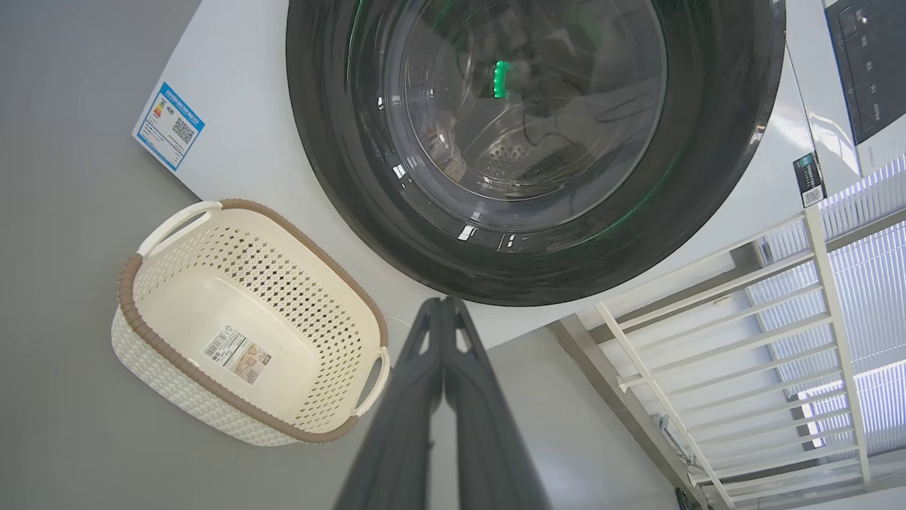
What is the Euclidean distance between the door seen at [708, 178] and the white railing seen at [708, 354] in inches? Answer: 62.0 in
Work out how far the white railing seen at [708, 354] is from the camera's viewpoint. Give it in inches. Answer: 59.0 in
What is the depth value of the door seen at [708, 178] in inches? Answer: 12.8 in
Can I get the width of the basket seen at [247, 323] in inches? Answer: 11.0 in
